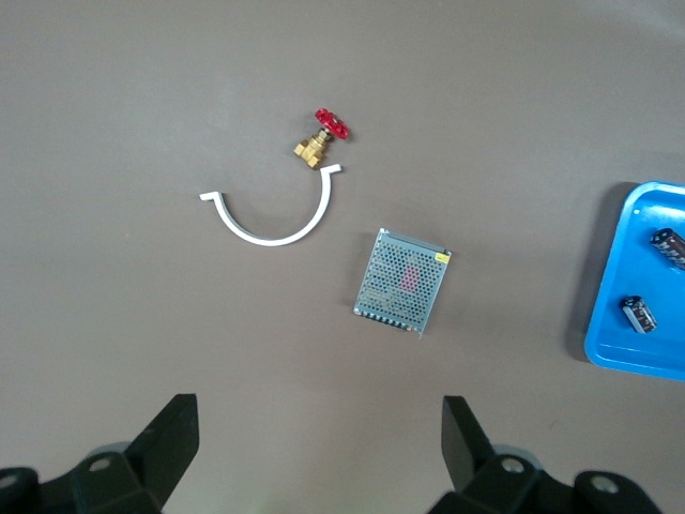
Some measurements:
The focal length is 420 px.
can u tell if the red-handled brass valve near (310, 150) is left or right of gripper Left, judging by the image.
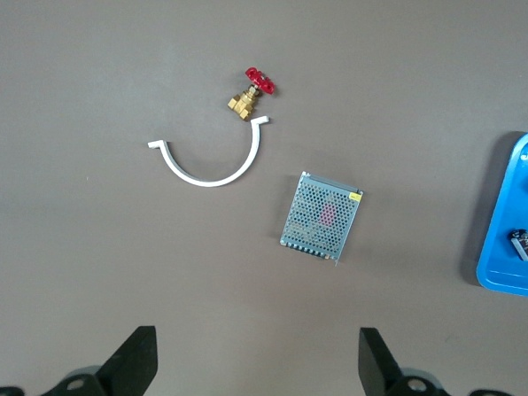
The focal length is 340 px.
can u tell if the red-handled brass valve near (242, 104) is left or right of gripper Left, judging by the image.
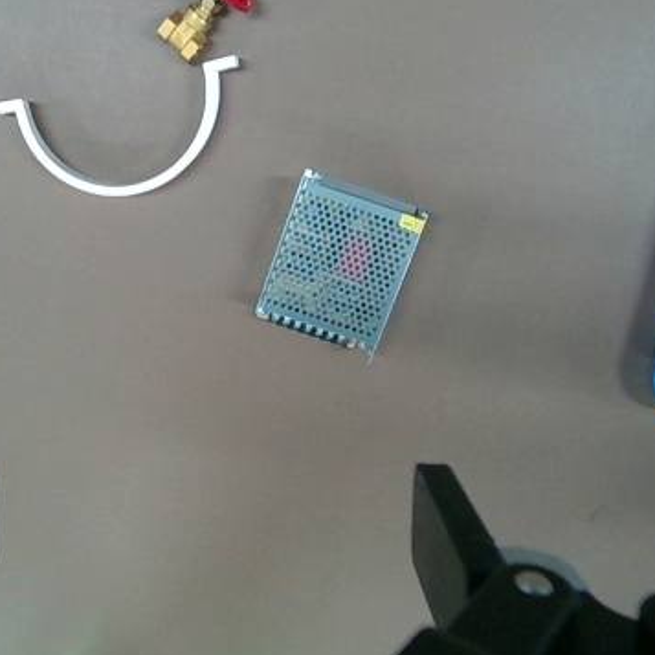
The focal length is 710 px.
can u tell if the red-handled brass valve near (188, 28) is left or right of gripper Left, judging by the image.
